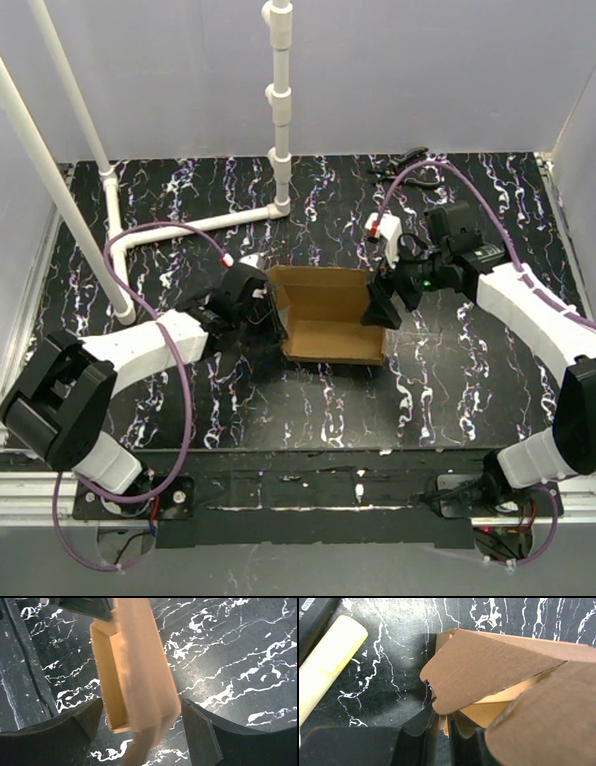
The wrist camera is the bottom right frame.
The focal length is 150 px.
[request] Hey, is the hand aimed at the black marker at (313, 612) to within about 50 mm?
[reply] No.
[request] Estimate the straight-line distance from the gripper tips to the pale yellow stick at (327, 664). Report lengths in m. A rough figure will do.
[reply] 0.10
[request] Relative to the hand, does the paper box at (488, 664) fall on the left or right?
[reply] right
